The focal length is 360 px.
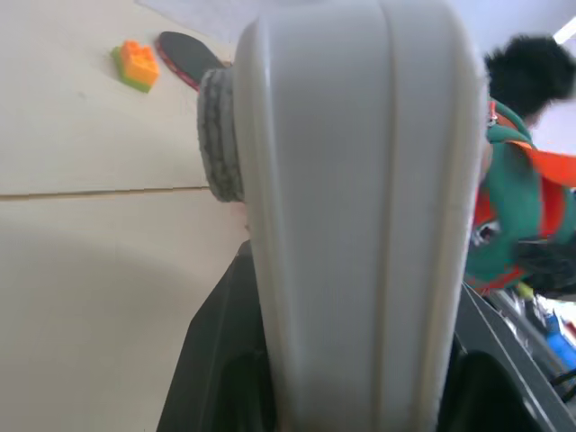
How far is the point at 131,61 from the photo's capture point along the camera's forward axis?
36.3cm

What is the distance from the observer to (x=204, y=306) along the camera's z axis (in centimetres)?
6.7

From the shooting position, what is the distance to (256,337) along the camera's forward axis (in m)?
0.06

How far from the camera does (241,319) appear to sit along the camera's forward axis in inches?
2.44

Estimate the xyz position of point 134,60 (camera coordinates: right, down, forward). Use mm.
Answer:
(-159, -163, 365)

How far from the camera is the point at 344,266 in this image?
0.06 meters

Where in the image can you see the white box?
[360,225]

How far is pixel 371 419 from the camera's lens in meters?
0.06

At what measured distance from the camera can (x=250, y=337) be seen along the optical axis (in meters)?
0.06

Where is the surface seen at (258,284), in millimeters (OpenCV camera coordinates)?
(-5, 11, 57)

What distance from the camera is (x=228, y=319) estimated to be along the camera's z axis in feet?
0.20
